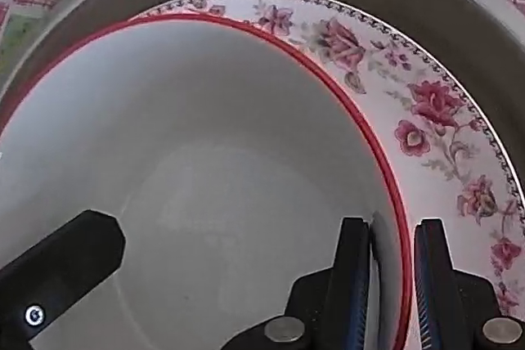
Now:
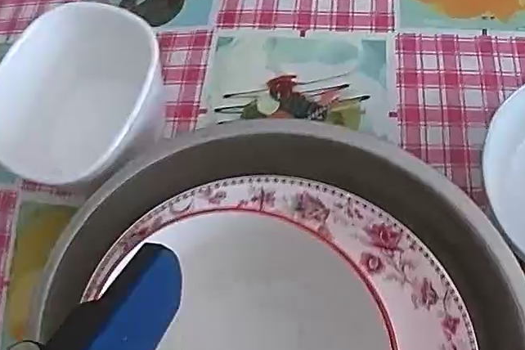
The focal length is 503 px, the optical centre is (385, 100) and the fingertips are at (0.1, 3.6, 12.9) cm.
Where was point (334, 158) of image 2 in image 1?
out of view
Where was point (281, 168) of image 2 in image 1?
out of view
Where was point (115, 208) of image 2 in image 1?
[86, 19]
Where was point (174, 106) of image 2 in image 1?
out of view
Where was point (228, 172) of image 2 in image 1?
out of view
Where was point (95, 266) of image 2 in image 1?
[36, 79]
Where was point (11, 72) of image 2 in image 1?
out of view
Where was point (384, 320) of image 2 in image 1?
[397, 212]
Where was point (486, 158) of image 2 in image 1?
out of view
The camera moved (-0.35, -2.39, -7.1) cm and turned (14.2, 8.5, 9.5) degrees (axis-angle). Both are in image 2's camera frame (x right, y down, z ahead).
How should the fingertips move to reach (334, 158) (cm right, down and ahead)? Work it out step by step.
In image 1: out of view, so can't triangulate
Depth ≈ 22.9 cm
Right of the camera = (x - centre x) × depth / focal length = (334 - 385) × 22.9 / 503 = -2.3 cm
Down from the camera = (y - centre y) × depth / focal length = (158 - 100) × 22.9 / 503 = 2.6 cm
Offset = (right, down, depth) - fingertips = (-2.3, 2.6, 22.9) - (0.1, 3.6, 12.9) = (-2.4, -1.0, 10.0) cm
Between the fingers? no
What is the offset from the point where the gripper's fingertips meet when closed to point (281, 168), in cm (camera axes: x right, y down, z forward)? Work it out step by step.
In image 1: out of view, so can't triangulate
Depth ≈ 22.8 cm
Right of the camera = (x - centre x) × depth / focal length = (281 - 385) × 22.8 / 503 = -4.7 cm
Down from the camera = (y - centre y) × depth / focal length = (168 - 100) × 22.8 / 503 = 3.1 cm
Offset = (right, down, depth) - fingertips = (-4.7, 3.1, 22.8) - (0.1, 3.6, 12.9) = (-4.8, -0.5, 9.9) cm
Between the fingers? no
